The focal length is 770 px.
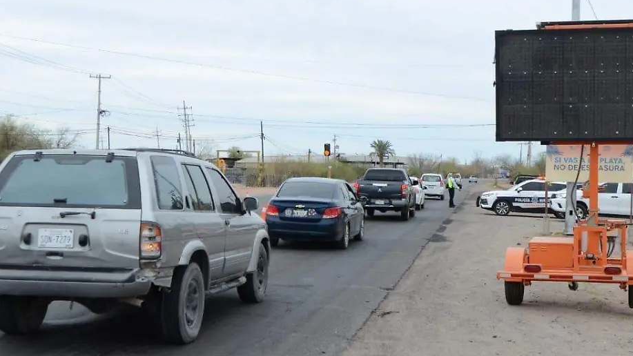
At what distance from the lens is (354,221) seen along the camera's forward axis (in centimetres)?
1857

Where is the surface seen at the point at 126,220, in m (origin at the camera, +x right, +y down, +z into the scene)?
(-1.63, 0.37, 6.70)

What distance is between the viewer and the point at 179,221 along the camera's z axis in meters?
7.26

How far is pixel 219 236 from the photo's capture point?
8382 mm

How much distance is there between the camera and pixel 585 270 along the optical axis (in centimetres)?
979

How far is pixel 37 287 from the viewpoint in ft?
21.9

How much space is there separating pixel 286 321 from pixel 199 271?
1600mm

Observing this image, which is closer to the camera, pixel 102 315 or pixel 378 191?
pixel 102 315

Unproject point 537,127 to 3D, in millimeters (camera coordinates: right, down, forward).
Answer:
(2737, -629, 9458)

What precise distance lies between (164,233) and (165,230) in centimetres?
3

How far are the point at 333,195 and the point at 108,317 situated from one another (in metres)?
9.27

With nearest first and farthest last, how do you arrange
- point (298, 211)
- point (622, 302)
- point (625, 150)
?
1. point (622, 302)
2. point (298, 211)
3. point (625, 150)

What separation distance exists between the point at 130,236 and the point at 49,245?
72 cm

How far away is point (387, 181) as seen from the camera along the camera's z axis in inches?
1129

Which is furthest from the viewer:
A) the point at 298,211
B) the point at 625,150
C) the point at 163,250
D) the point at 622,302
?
the point at 625,150

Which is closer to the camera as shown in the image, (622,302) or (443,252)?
(622,302)

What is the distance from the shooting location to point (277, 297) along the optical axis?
10.7 m

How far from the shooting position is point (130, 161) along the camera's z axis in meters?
7.08

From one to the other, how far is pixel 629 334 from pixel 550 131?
258cm

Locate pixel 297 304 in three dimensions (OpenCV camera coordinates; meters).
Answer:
(-0.24, 1.67, 10.13)

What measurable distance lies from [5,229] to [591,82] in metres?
6.78

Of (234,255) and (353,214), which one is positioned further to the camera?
(353,214)

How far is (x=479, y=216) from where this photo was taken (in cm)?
3241
